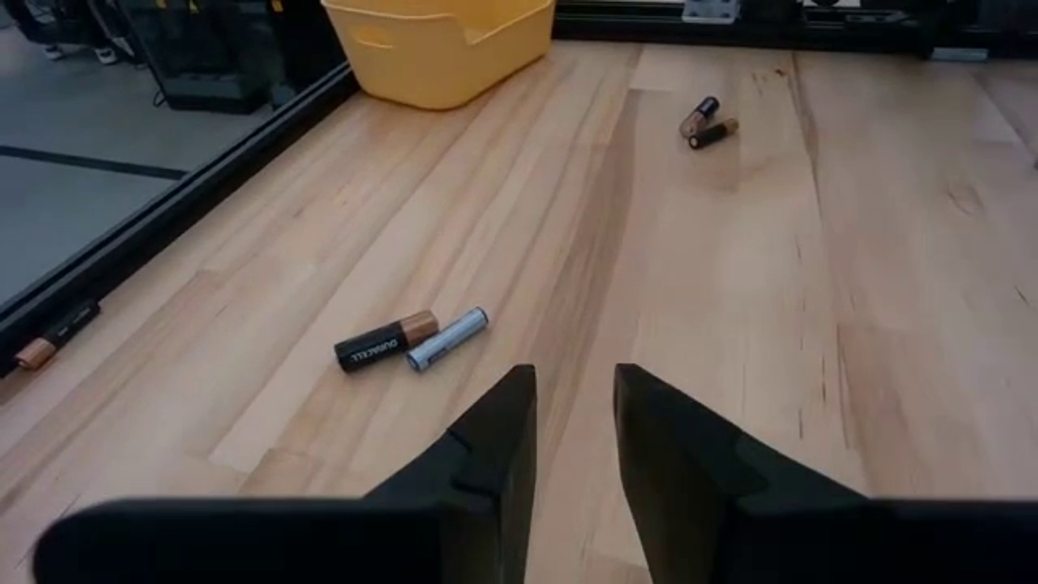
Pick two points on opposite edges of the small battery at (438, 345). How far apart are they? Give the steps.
Real span: about 4.4 cm
Edge pixels: (411, 364), (486, 313)
Span in the image = sqrt((486 - 411)^2 + (364 - 313)^2) = 91 px
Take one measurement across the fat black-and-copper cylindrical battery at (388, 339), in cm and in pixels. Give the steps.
Real span: about 4.8 cm
Edge pixels: (339, 359), (436, 321)
Span in the image = sqrt((436 - 339)^2 + (359 - 321)^2) = 104 px
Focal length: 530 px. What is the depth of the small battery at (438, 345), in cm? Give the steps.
Depth = focal length * real span / span in the image = 530 * 4.4 / 91 = 25.6 cm
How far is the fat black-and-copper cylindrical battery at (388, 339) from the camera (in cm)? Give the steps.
Depth = focal length * real span / span in the image = 530 * 4.8 / 104 = 24.5 cm
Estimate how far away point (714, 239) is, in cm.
30.2
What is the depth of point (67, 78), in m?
2.879
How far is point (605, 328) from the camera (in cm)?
25.7
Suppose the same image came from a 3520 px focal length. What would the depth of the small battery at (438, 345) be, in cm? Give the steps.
Depth = focal length * real span / span in the image = 3520 * 4.4 / 91 = 170.2 cm
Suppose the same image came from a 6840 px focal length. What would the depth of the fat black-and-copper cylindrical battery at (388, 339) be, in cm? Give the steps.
Depth = focal length * real span / span in the image = 6840 * 4.8 / 104 = 315.7 cm
